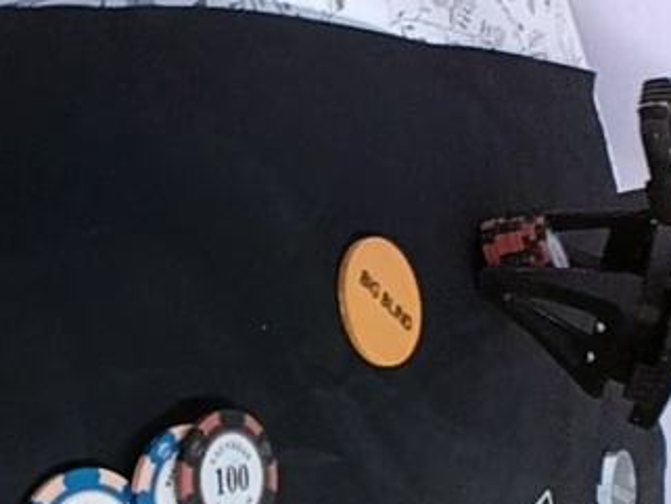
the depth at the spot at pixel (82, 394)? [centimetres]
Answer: about 16.7 centimetres
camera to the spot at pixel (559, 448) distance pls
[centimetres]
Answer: about 38.3 centimetres
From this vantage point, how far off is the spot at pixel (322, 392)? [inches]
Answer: about 9.3 inches
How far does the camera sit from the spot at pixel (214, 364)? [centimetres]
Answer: about 20.2 centimetres
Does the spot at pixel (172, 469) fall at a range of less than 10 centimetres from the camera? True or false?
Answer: false
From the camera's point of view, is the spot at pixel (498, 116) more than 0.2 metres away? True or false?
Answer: true
